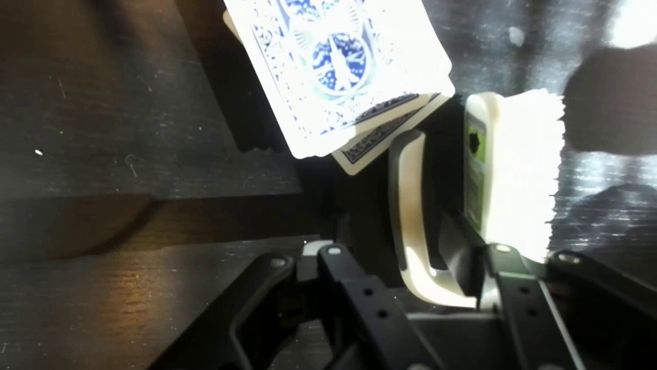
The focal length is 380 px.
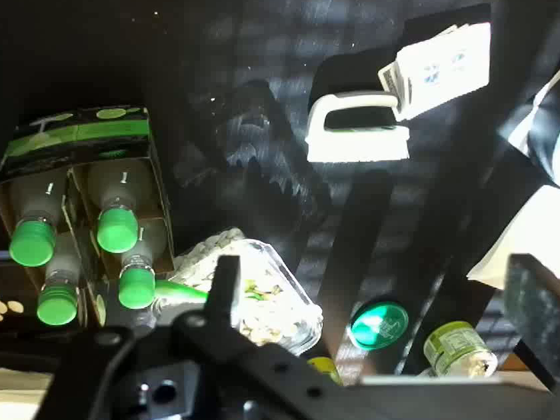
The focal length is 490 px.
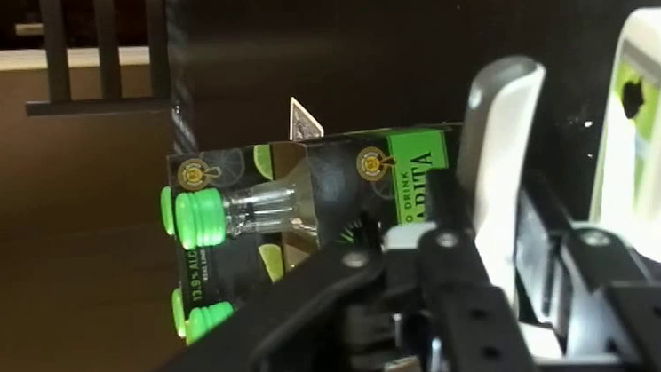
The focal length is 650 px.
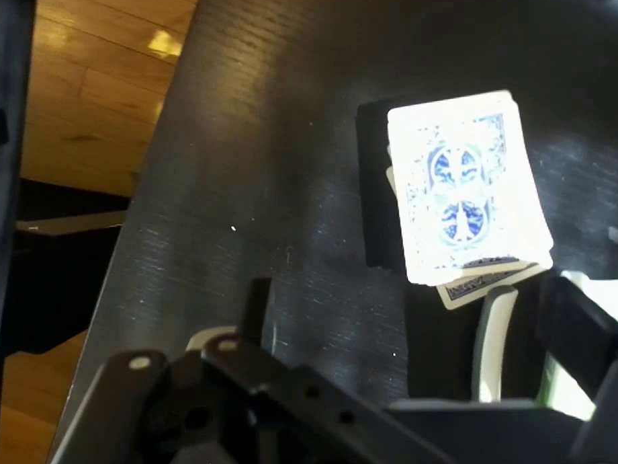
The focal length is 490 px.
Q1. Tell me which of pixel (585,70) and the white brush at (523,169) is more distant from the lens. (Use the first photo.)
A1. pixel (585,70)

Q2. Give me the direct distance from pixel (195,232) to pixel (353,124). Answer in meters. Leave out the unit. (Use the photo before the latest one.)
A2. 0.248

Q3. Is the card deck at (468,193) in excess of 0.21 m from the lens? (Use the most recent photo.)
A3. Yes.

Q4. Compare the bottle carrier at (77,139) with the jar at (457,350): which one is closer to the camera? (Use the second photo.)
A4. bottle carrier

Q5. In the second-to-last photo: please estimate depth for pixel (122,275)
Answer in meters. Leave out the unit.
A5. 2.549

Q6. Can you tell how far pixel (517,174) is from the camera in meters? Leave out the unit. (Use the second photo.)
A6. 0.611

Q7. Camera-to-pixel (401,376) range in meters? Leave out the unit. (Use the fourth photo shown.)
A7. 0.288

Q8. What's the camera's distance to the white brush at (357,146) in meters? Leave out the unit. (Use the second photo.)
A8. 0.513

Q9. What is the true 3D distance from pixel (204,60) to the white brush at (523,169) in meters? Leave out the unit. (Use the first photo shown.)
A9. 0.142

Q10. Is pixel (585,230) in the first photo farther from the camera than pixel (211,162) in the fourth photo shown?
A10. No.

